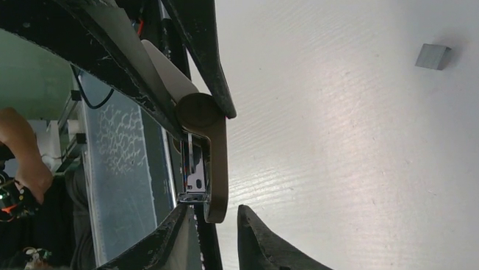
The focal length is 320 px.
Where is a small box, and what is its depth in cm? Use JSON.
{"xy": [432, 60], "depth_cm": 18.2}
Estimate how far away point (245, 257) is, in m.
0.10
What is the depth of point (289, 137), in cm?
28.2
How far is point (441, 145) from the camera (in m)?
0.19
